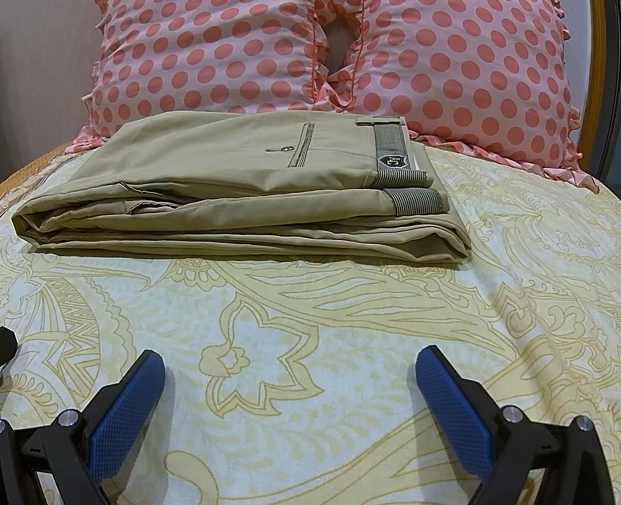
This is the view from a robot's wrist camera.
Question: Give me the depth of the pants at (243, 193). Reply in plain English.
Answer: 17.2 cm, roughly.

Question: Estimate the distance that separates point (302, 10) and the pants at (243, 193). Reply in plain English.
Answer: Around 38.3 cm, point to point.

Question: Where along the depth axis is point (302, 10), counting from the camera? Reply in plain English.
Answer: Point (302, 10) sits about 35.4 cm away.

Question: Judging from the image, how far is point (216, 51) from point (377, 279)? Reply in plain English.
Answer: 41.5 cm

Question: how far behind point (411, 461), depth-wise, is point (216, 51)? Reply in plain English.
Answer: Something like 28.3 cm.

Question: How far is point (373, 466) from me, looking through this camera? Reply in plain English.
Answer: It's about 8.0 cm away.

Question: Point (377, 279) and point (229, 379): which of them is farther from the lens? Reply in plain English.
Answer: That would be point (377, 279).

